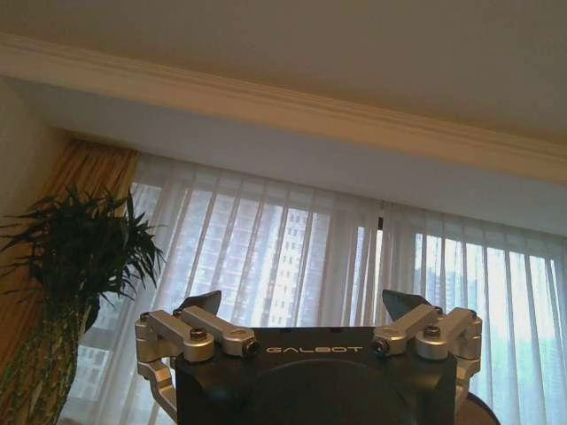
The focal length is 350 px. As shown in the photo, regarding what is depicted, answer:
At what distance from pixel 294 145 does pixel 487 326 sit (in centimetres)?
180.1

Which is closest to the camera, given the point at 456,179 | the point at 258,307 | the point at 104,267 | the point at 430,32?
the point at 430,32

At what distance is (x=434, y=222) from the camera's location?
2722 millimetres

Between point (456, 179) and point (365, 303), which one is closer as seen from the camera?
point (456, 179)

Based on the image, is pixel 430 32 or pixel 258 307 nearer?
pixel 430 32

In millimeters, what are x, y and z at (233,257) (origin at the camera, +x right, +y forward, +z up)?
(-351, 2489, -296)

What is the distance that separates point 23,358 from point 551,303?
3.259 meters

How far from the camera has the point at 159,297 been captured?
2.364 m

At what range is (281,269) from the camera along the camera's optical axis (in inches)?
97.98

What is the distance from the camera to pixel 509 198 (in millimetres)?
2117

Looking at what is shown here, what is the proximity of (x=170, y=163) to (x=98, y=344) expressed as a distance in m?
1.361

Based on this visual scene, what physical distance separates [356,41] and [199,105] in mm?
866

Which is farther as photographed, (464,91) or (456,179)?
(456,179)

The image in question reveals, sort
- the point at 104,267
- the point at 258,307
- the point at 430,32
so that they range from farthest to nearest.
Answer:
the point at 258,307, the point at 104,267, the point at 430,32

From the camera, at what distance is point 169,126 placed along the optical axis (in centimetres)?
206.1

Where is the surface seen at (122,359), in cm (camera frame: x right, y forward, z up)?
(-102.5, 222.3, -92.1)

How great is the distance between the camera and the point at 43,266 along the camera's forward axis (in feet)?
5.216

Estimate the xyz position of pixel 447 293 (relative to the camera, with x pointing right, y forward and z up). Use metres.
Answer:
(1.207, 2.530, -0.570)

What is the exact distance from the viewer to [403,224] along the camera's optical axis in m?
2.706

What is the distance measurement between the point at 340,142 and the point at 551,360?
7.038ft

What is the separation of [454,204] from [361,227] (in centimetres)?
66.7

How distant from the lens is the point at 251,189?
2.679 m

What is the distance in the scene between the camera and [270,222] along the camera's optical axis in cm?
260.3
